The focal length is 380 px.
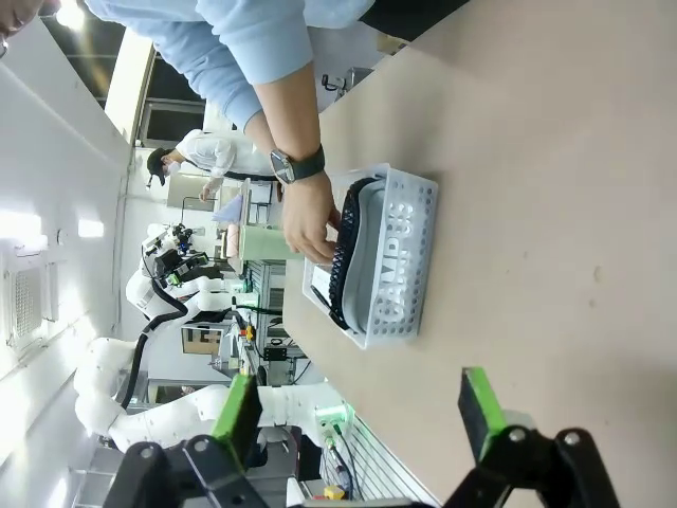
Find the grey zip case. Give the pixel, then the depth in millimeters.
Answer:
(365, 265), 459 millimeters

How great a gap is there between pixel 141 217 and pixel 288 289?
4.475m

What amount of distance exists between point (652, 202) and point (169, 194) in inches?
200.53

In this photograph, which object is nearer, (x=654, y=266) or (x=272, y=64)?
(x=654, y=266)

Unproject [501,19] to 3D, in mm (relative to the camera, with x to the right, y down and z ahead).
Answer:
(172, -257, 322)

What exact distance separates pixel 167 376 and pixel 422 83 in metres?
4.569

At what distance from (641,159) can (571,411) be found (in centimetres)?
19.3

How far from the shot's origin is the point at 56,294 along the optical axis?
2751 millimetres

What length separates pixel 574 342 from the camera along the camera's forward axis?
0.821 ft

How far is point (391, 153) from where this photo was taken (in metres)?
0.553

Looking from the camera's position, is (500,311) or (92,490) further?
(92,490)

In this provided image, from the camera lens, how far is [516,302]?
0.315m

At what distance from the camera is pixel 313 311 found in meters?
0.864

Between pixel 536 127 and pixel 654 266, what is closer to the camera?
pixel 654 266

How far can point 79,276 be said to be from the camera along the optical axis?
3.418 m

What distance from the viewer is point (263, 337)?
7.543 ft

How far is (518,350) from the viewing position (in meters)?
0.306

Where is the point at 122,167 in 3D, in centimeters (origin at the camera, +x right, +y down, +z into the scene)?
(-293.6, -129.0, 452.0)
